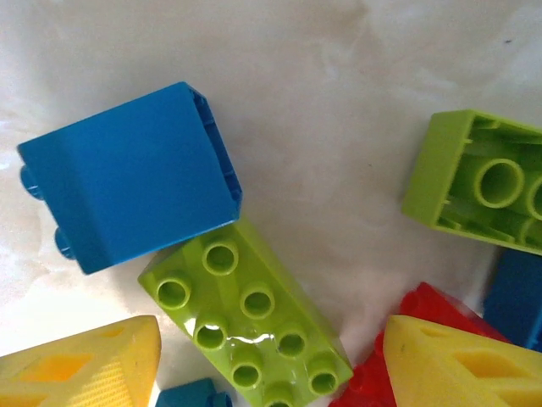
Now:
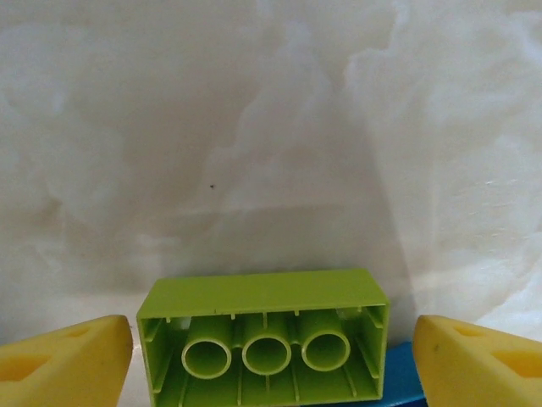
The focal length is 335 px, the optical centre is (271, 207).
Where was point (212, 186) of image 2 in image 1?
[508, 42]
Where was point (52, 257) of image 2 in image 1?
[332, 64]
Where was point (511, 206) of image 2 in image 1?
out of view
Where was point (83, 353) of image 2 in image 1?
on the gripper
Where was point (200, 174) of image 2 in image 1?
[502, 25]
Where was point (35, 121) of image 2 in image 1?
out of view
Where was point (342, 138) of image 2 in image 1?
out of view
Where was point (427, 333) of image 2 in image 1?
on the gripper
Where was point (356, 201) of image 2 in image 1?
out of view
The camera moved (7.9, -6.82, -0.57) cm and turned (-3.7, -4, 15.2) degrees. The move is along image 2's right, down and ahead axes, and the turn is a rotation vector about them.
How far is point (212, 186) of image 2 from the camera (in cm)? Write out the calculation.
Same point in image 1: (508, 42)
Lens distortion: small
Corrected for the turn = (508, 42) rotated by (3.7, 4, -15.2) degrees = (495, -61)
Shift in x = 495 - 212 = 283 px
Pixels from centre = 495 - 271 = 224 px
Depth = (focal length · move right - pixels from centre · move ahead) / shift = (335 · 7.9 - 224 · (-0.57)) / 283 = (2646.5 - (-127.68)) / 283 = 2774.18 / 283 = 9.8 cm
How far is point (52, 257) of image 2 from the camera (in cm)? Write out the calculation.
Same point in image 1: (332, 64)
Lens distortion: small
Corrected for the turn = (332, 64) rotated by (3.7, 4, -15.2) degrees = (314, 21)
Shift in x = 314 - 52 = 262 px
Pixels from centre = 314 - 271 = 43 px
Depth = (focal length · move right - pixels from centre · move ahead) / shift = (335 · 7.9 - 43 · (-0.57)) / 262 = (2646.5 - (-24.51)) / 262 = 2671.01 / 262 = 10.2 cm
